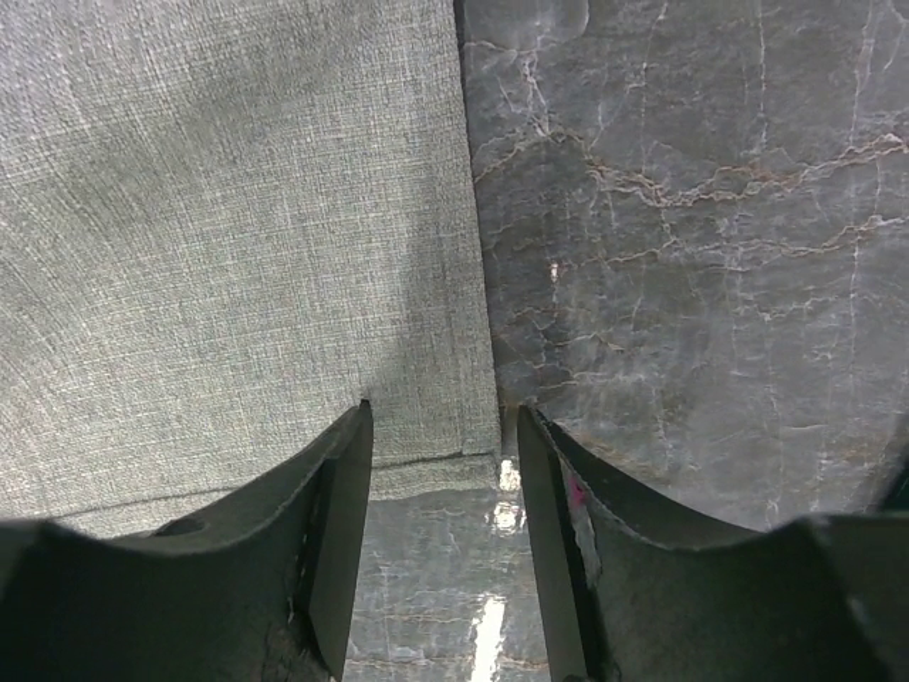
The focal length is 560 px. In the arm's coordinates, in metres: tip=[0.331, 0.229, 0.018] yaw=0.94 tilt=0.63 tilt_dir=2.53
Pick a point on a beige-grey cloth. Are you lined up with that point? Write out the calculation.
Beige-grey cloth: pixel (242, 242)
Going straight down, the gripper lands at: (445, 411)
Error right in the image ≈ -0.052 m
Error up in the image ≈ 0.047 m
Image right, in the arm's axes = (cos(yaw), sin(yaw)) = (cos(0.94), sin(0.94)) = (0.590, 0.808)
Image up, in the arm's axes = (-sin(yaw), cos(yaw)) = (-0.808, 0.590)
Move = error right × image right + error up × image up = -0.052 × (0.590, 0.808) + 0.047 × (-0.808, 0.590) = (-0.069, -0.014) m
Target = tip + move = (0.331, 0.229) + (-0.069, -0.014) = (0.262, 0.215) m
Distance to move = √((-0.069)² + (-0.014)²) = 0.070 m
Lined up (within 0.02 m)? 0.070 ≥ 0.02, so no
